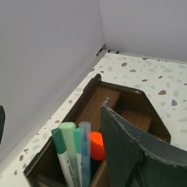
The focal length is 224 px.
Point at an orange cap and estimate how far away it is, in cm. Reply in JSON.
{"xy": [96, 145], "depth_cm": 26.4}
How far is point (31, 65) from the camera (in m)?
0.497
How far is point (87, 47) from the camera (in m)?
0.671
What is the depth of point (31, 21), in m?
0.474
